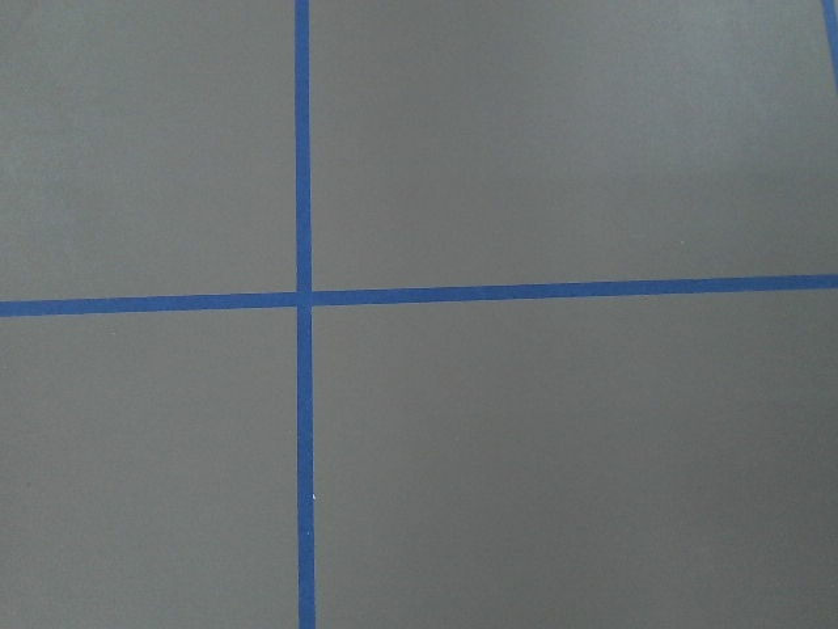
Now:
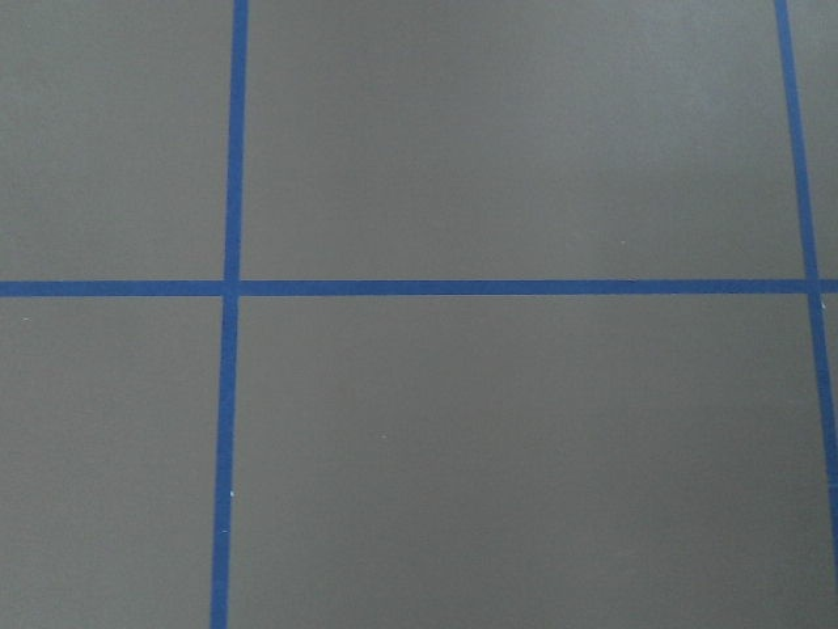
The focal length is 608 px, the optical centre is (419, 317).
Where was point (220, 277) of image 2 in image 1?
[293, 288]
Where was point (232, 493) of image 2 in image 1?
[314, 496]
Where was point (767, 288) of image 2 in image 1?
[827, 283]
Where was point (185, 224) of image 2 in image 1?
[259, 239]
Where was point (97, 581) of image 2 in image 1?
[188, 583]
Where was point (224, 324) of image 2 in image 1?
[299, 333]
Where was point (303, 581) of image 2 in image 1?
[384, 580]
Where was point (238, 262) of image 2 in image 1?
[310, 274]
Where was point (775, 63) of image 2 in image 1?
[824, 61]
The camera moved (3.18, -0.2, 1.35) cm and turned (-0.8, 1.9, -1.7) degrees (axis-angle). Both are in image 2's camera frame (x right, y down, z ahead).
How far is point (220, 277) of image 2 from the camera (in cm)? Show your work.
In image 1: (293, 288)
Lens distortion: small
With the camera's turn undone = (293, 288) rotated by (0.8, -1.9, 1.7) degrees = (273, 275)
Parallax in x = 273 - 220 = 53 px
Pixels from centre = 273 - 419 = -146 px
Depth = (focal length * move right - pixels from centre * move ahead) / parallax = (608 * 3.18 - (-146) * 1.35) / 53 = (1933.44 - (-197.1)) / 53 = 2130.54 / 53 = 40.2 cm
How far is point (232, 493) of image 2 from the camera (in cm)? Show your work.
In image 1: (314, 496)
Lens distortion: small
With the camera's turn undone = (314, 496) rotated by (0.8, -1.9, 1.7) degrees = (288, 484)
Parallax in x = 288 - 232 = 56 px
Pixels from centre = 288 - 419 = -131 px
Depth = (focal length * move right - pixels from centre * move ahead) / parallax = (608 * 3.18 - (-131) * 1.35) / 56 = (1933.44 - (-176.85)) / 56 = 2110.29 / 56 = 37.7 cm
